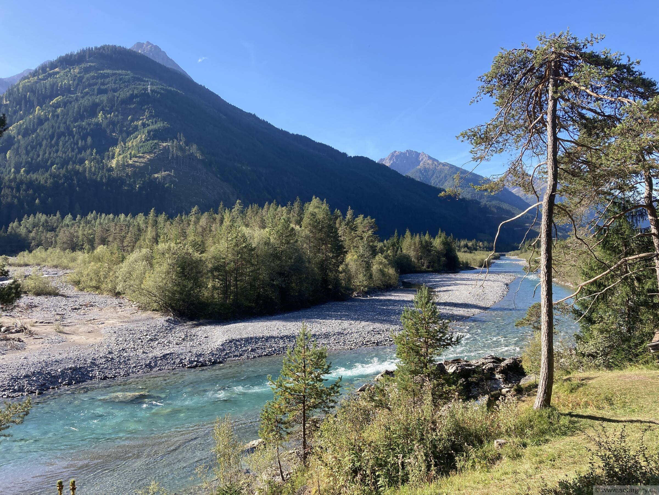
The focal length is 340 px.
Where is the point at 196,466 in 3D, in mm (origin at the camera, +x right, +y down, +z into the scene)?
(-5472, 8995, 14016)

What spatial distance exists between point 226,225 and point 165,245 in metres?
14.5

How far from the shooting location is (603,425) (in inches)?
375

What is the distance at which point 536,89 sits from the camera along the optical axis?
10.9 meters

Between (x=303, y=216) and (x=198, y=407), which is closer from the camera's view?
(x=198, y=407)

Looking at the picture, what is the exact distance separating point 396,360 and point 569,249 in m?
15.6

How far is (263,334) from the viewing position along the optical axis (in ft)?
111

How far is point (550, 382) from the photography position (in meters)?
10.4

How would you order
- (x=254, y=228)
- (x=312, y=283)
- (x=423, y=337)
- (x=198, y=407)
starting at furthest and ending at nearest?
(x=254, y=228) → (x=312, y=283) → (x=198, y=407) → (x=423, y=337)

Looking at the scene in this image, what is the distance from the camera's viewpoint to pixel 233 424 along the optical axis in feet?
56.7

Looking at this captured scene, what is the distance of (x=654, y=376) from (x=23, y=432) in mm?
28021

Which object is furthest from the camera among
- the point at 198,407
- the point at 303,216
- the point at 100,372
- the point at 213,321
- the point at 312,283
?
the point at 303,216

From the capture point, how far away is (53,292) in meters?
53.8

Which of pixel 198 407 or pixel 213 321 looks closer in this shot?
pixel 198 407

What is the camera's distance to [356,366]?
84.4 feet

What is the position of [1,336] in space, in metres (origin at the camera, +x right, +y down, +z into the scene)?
(-28.48, 7.69, 29.59)

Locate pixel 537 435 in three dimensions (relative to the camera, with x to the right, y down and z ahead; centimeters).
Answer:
(584, 527, 956)

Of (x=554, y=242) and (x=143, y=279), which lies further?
(x=143, y=279)

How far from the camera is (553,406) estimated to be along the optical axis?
11.0 metres

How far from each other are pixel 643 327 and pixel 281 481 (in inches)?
735

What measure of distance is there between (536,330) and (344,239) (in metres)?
53.8

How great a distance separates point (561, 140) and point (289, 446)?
16.3 meters

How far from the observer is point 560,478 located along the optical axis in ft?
23.0
